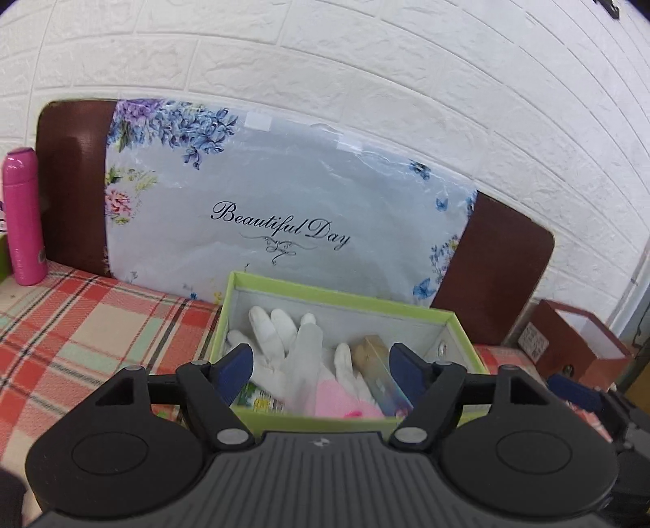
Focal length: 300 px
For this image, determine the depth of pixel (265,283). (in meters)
0.319m.
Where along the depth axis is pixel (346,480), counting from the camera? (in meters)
0.047m.
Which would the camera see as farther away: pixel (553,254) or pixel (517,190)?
Pixel (553,254).
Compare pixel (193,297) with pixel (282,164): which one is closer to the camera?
Pixel (282,164).
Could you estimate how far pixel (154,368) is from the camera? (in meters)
0.274m.
